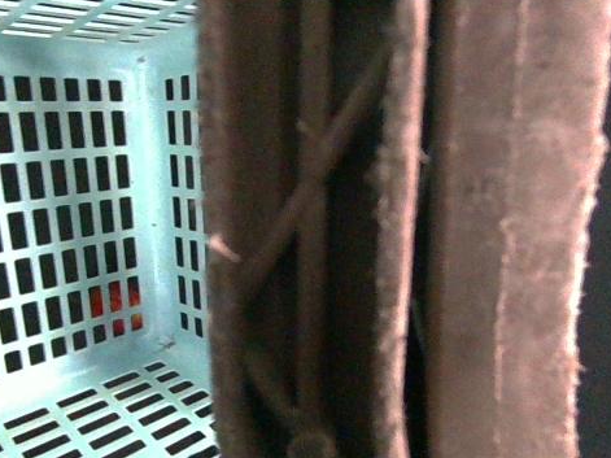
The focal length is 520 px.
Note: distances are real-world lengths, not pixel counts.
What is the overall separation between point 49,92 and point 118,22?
62 millimetres

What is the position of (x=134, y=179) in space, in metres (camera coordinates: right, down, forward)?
(-0.111, -0.032, 0.334)

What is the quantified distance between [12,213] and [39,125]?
0.171 ft

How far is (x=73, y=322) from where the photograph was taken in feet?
1.067

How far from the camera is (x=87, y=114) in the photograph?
30.6 centimetres

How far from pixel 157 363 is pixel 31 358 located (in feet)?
0.264

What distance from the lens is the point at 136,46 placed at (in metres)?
0.310

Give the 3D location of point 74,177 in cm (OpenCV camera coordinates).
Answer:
(-13.9, -3.1, 30.9)

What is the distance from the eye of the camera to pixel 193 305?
0.354m

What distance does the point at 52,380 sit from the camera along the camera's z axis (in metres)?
0.318

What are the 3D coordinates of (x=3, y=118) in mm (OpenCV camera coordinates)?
(-163, -59, 277)

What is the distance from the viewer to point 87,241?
32.2 centimetres

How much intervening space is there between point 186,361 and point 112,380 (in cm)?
5.0

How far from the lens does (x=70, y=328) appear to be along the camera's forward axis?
32.4cm

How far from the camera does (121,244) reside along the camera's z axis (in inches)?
13.30

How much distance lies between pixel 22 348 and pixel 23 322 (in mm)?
17

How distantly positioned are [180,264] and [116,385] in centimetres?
9.0

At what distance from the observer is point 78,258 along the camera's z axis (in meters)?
0.320
